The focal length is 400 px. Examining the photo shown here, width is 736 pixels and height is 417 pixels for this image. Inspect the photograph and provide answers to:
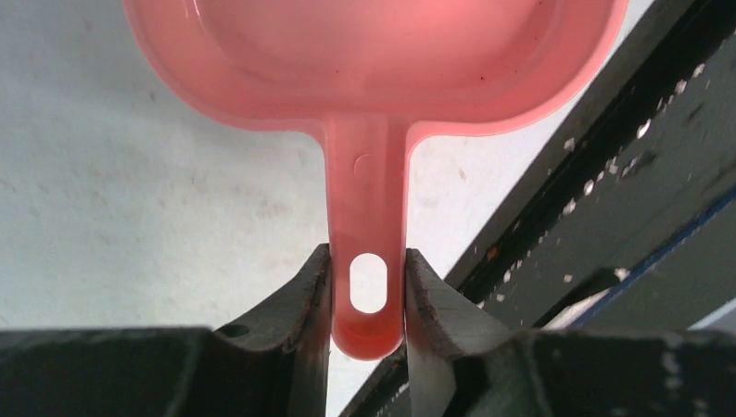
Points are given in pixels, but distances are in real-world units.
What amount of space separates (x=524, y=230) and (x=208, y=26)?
170 mm

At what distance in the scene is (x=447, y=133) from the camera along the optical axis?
118 millimetres

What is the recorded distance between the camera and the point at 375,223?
12.7 centimetres

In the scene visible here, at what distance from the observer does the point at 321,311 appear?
0.093 m

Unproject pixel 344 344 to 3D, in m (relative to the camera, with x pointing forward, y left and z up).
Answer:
(0.134, 0.008, -0.046)

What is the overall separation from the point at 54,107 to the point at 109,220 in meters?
0.066

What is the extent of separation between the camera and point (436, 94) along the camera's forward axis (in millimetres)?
134

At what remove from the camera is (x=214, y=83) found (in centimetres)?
13.1

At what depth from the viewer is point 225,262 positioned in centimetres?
23.6

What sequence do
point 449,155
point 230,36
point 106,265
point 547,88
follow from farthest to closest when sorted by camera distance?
point 106,265, point 449,155, point 230,36, point 547,88

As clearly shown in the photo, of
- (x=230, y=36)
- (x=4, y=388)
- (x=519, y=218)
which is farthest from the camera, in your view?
(x=519, y=218)

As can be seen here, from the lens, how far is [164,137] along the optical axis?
0.188 metres

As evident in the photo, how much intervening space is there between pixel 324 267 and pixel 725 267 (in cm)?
21.4

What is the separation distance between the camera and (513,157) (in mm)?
179

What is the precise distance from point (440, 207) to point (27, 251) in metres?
0.247

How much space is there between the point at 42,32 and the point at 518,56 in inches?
7.29

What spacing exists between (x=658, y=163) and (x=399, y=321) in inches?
5.39

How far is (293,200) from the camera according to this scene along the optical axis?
20.4cm

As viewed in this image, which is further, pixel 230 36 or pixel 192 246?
pixel 192 246

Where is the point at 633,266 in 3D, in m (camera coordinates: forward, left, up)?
(0.209, -0.143, -0.031)

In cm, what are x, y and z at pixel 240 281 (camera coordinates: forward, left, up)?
(24.5, 7.8, -4.4)

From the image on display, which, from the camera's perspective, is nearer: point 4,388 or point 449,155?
point 4,388

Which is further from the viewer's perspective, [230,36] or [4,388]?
[230,36]
